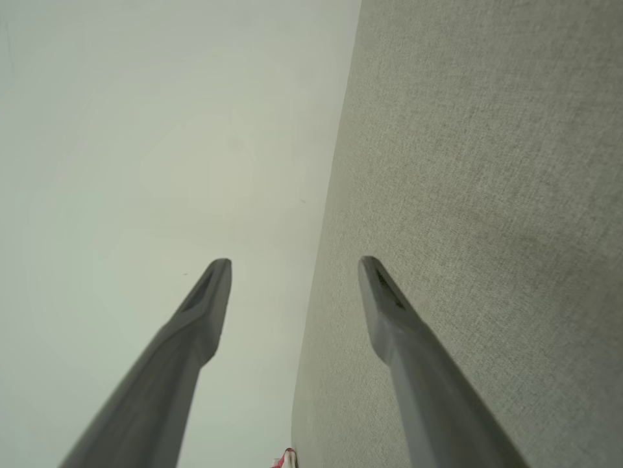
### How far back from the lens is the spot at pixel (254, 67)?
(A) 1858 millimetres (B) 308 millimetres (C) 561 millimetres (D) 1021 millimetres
C

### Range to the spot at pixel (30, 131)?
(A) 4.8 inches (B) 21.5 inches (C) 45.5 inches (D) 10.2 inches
B

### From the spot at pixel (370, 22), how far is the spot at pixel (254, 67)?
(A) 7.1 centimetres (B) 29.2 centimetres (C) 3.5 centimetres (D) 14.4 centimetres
B

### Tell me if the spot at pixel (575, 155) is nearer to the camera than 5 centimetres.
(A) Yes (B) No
B

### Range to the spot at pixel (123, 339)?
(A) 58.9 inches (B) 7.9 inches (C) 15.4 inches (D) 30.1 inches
D

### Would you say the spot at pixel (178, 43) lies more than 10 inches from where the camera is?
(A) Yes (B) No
A

